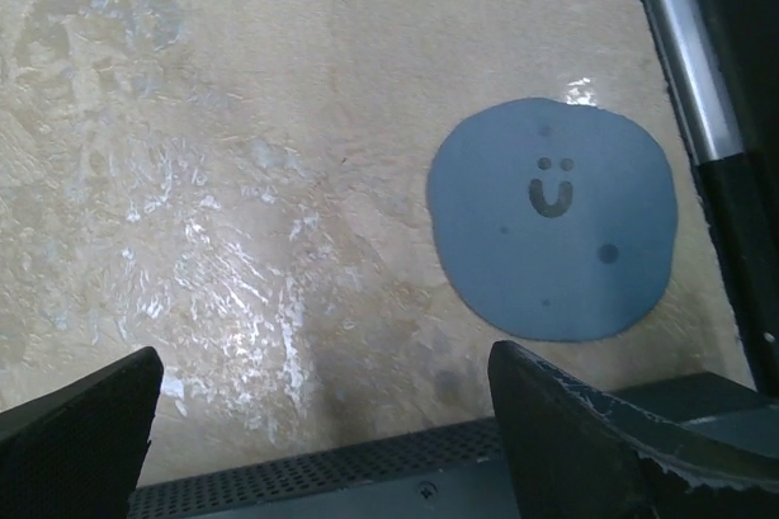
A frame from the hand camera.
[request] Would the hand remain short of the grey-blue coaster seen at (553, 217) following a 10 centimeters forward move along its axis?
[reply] No
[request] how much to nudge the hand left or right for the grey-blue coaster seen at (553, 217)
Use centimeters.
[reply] Right by 7.6 centimeters
